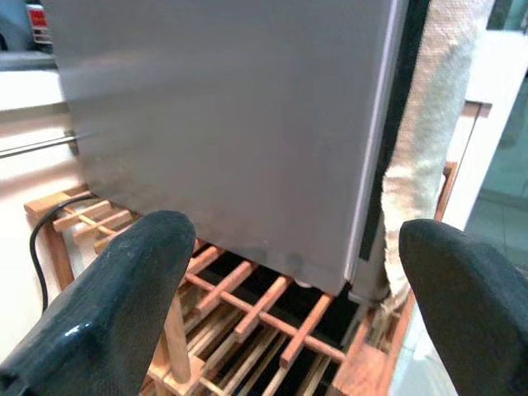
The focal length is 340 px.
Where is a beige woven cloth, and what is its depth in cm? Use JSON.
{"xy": [455, 22], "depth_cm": 19.1}
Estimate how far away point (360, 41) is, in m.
0.21
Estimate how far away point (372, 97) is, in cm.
22.1
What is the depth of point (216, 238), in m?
0.37
